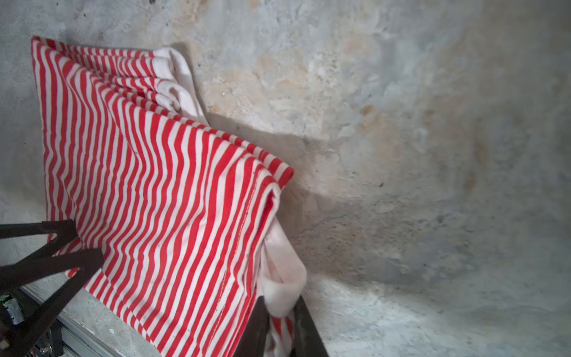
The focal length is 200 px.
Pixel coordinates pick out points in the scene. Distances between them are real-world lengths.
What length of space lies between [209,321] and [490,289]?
0.172 m

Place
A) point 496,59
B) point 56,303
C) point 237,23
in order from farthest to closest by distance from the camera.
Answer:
point 56,303
point 237,23
point 496,59

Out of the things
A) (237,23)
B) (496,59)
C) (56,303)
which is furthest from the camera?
(56,303)

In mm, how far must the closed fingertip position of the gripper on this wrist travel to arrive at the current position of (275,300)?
19

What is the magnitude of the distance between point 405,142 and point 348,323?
10.2cm

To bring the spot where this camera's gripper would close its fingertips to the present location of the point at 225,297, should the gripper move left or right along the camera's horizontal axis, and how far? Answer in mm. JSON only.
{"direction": "left", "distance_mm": 34}

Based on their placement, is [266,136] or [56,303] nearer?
[266,136]

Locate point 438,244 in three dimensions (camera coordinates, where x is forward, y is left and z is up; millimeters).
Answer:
(98, -81, -24)

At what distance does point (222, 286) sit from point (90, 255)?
12.9cm

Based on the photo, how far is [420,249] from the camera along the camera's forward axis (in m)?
0.101

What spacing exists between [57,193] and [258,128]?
23.1cm

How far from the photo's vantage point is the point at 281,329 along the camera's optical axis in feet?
0.251

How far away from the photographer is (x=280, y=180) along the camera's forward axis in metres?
0.114

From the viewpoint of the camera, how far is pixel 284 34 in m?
0.109

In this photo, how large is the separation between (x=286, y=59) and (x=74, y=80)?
17.7cm

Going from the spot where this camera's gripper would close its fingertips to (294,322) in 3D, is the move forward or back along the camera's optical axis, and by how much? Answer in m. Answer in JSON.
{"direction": "back", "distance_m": 0.021}

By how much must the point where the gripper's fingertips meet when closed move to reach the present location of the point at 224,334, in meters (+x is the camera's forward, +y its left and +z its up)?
(0.054, 0.036, -0.049)

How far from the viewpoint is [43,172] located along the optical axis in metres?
0.227

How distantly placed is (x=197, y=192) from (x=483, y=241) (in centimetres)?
15.8

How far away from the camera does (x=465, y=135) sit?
0.088 meters

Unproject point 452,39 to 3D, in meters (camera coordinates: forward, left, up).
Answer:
(0.085, -0.075, 0.060)

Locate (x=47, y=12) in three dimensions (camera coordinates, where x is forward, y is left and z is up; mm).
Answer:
(179, 202, 151)

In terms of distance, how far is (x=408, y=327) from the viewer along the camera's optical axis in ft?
0.360

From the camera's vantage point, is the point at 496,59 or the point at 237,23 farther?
the point at 237,23

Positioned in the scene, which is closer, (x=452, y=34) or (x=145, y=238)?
(x=452, y=34)

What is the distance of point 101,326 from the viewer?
0.235m

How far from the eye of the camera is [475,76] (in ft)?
0.275
